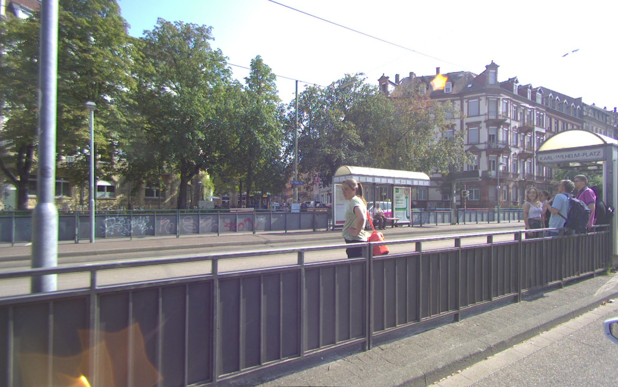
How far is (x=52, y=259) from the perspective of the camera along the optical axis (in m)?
7.58

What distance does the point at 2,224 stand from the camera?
8706 millimetres

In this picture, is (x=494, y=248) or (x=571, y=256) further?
(x=494, y=248)

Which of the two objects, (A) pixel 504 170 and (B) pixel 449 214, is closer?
(B) pixel 449 214

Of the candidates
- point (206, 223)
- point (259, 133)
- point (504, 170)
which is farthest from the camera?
point (504, 170)

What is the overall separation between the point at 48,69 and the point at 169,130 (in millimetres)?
18876

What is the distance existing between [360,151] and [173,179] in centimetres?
2430

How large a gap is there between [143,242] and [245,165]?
16.5 metres

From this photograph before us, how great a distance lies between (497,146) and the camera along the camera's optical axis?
41.0 m

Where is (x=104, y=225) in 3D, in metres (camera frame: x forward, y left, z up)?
(9.98, 6.53, -0.90)

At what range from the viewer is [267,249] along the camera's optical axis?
9.52 meters

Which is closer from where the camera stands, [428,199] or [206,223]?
[206,223]

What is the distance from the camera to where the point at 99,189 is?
107ft

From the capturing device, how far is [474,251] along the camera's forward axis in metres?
9.35

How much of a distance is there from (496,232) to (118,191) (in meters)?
34.9

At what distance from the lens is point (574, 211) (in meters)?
5.30

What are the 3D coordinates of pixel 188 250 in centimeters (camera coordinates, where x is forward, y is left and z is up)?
(907, 352, -151)

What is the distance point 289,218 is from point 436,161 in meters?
19.1

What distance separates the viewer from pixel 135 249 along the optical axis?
8699 mm

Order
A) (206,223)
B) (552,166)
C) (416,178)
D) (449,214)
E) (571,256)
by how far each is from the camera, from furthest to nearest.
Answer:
(449,214) → (416,178) → (206,223) → (552,166) → (571,256)

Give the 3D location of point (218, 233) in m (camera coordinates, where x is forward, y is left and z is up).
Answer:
(11.97, 3.51, -1.37)

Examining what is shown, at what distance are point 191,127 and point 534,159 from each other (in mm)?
17302

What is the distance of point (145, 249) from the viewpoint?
8.88 m
